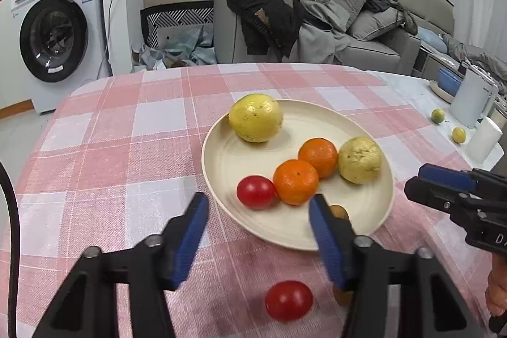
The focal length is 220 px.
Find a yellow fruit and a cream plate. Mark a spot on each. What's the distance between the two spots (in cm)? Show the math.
Yellow fruit: at (255, 117), depth: about 21.2 cm
Cream plate: at (229, 158), depth: about 22.3 cm
Difference in the image plane: about 4.8 cm
Depth difference = 22.3 - 21.2 = 1.1 cm
Distance = sqrt(difference in the image plane^2 + depth difference^2) = sqrt(4.8^2 + 1.1^2) = 4.9 cm
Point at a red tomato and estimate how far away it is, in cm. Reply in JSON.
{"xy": [289, 300], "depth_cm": 10.9}
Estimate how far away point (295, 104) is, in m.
0.278
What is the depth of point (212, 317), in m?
0.114
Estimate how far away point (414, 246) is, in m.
0.163
